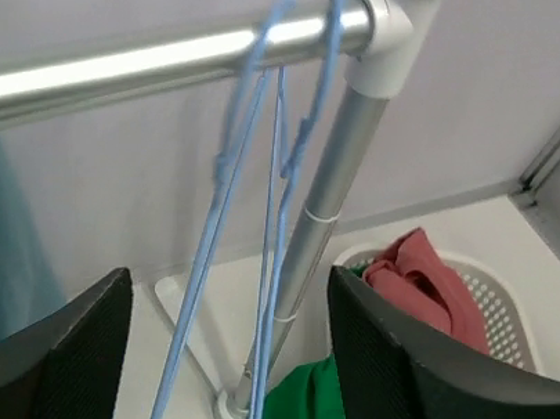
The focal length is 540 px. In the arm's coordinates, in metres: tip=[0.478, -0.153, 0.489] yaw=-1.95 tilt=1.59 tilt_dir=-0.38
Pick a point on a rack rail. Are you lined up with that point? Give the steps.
Rack rail: at (64, 79)
Spot straight below the gripper: below the picture
Offset right in the picture ≈ -0.049 m
Offset up in the picture ≈ 0.044 m
Picture right, in the arm's axes = (cos(yaw), sin(yaw)) = (cos(-1.95), sin(-1.95)) = (-0.370, -0.929)
Picture up, in the arm's axes = (-sin(yaw), cos(yaw)) = (0.929, -0.370)
Move = offset right × picture right + offset up × picture up = -0.049 × (-0.370, -0.929) + 0.044 × (0.929, -0.370) = (0.059, 0.029) m
Goal = tip + move = (0.478, -0.153) + (0.059, 0.029) = (0.537, -0.124) m
Length of the move = √(0.059² + 0.029²) = 0.066 m
Lined up (within 0.02 m)? 0.066 ≥ 0.02, so no
